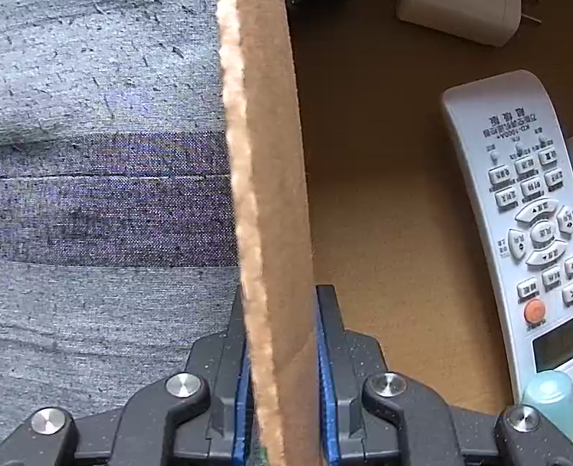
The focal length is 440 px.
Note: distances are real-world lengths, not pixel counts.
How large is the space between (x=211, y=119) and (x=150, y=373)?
10.4 centimetres

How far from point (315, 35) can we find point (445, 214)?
0.089 m

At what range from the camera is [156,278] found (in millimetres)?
166

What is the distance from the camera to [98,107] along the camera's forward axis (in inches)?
6.61

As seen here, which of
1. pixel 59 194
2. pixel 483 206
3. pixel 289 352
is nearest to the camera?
pixel 289 352

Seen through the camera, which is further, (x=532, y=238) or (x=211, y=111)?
(x=211, y=111)

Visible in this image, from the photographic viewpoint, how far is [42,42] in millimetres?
169

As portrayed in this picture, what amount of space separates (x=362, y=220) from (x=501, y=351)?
8.2 centimetres

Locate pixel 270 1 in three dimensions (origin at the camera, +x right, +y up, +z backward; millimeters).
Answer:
(-3, 47, -81)

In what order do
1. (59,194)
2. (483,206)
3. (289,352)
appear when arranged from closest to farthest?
1. (289,352)
2. (483,206)
3. (59,194)

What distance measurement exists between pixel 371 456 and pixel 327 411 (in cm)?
1.3

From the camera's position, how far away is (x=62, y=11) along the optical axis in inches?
6.66

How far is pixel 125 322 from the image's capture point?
0.166m

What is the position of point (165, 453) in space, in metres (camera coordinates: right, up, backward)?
(-0.020, -0.037, -0.065)

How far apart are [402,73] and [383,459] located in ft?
0.479

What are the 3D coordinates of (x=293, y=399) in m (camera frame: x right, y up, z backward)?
(0.001, -0.026, -0.065)

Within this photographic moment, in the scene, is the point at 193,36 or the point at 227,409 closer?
the point at 227,409

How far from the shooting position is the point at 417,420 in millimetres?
73

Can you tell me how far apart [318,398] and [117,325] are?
0.355ft

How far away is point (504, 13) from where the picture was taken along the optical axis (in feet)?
0.480

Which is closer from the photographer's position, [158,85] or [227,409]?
[227,409]

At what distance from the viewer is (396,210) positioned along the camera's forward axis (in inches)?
6.56

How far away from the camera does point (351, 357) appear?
9.2 centimetres
